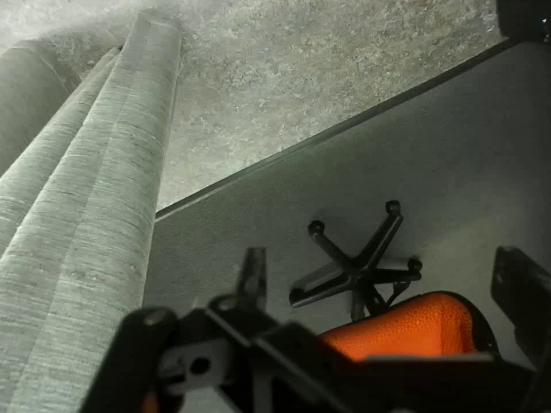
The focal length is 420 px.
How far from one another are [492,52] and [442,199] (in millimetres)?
601

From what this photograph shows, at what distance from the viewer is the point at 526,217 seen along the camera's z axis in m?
1.90

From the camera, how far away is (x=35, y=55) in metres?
1.18

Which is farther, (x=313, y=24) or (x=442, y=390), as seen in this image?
(x=313, y=24)

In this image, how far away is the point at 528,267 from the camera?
0.13m

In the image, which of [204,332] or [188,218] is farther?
[188,218]

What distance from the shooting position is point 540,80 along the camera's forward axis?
1.59 meters

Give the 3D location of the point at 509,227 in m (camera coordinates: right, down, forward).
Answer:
(1.089, 0.098, 1.910)

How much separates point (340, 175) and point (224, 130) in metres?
0.48

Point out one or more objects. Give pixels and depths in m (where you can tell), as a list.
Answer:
- curtain (81, 229)
- orange chair (409, 330): 1.199 m

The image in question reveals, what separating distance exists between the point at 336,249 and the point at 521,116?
0.92 meters

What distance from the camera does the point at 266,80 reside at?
4.619 ft

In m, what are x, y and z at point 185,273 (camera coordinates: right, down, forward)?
(-0.360, 0.267, 1.702)

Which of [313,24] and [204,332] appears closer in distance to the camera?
[204,332]

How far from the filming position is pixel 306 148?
1.54m

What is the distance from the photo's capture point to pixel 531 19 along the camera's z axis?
1.37m

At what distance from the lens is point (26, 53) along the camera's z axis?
3.801 feet

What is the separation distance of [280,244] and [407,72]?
2.659ft
